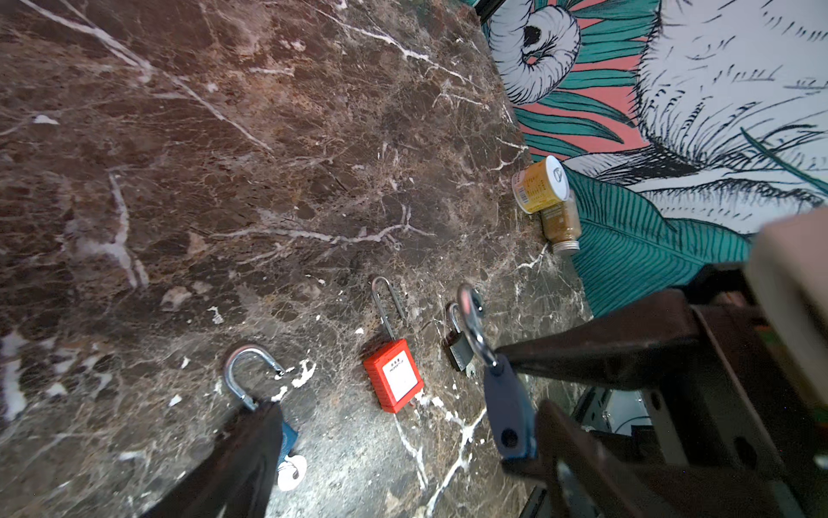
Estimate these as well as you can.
Would the black padlock at (461, 353) need a longer hook than the spice jar at (559, 218) to pull it in to the camera?
[A] no
[B] yes
=> [A] no
If an editor dragged the two together until they overlapped, respecting occlusion by depth, which of the tin can at (539, 184) or the black padlock at (461, 353) would stay fully visible?
[A] the tin can
[B] the black padlock
=> [B] the black padlock
With col = int(2 * x / width), which index would the spice jar at (559, 218) get, column 0 or column 1?
[A] column 0
[B] column 1
=> [B] column 1
Cropping in from just one edge, from which edge, top or bottom, would the black padlock at (461, 353) survive longer than the tin can at (539, 184)?
[A] bottom
[B] top
=> [B] top
Pulling the spice jar at (559, 218) to centre it in the picture: is the trailing edge its right or left side?
[A] right
[B] left
=> [A] right
